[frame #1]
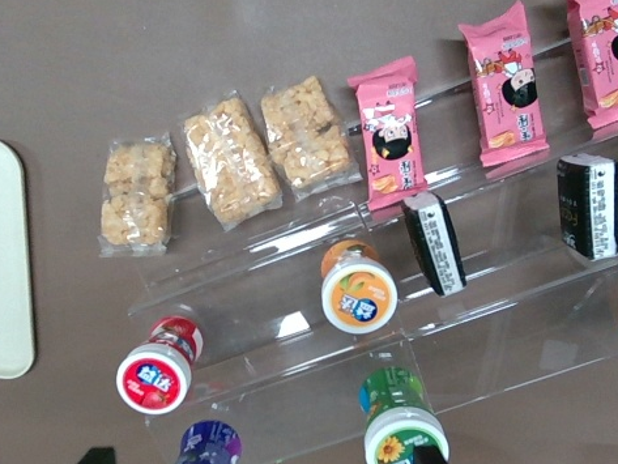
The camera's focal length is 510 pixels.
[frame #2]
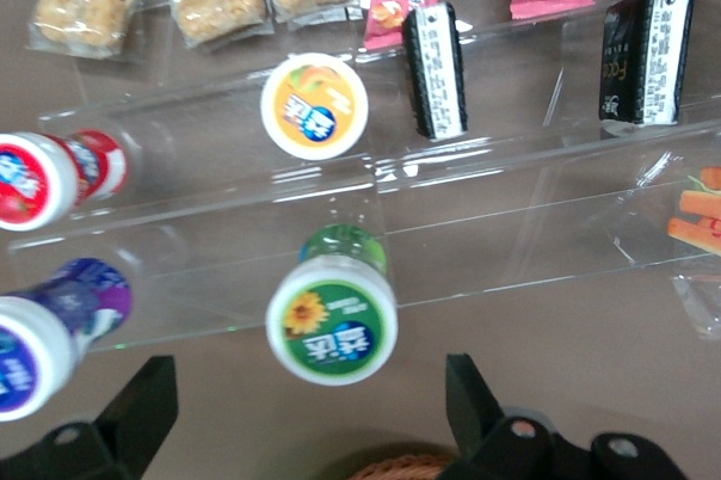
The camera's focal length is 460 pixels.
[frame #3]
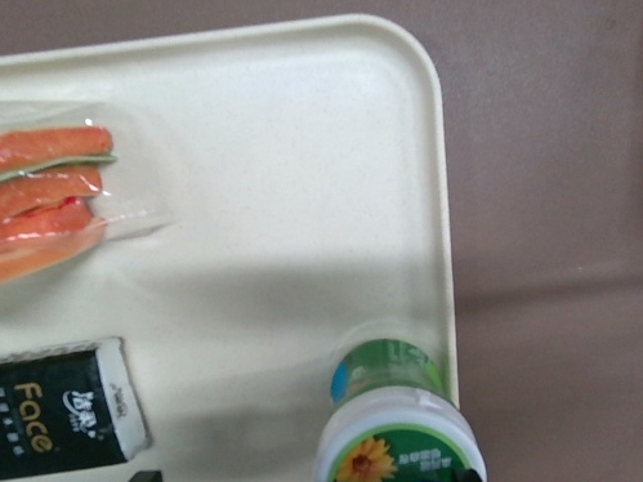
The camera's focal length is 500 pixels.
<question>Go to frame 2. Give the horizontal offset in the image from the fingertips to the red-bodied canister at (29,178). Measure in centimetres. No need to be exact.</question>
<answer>Left: 16 cm</answer>
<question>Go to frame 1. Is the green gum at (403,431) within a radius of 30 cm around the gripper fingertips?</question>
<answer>Yes</answer>
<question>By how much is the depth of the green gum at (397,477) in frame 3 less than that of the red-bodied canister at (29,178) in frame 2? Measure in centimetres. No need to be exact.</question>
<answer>10 cm</answer>
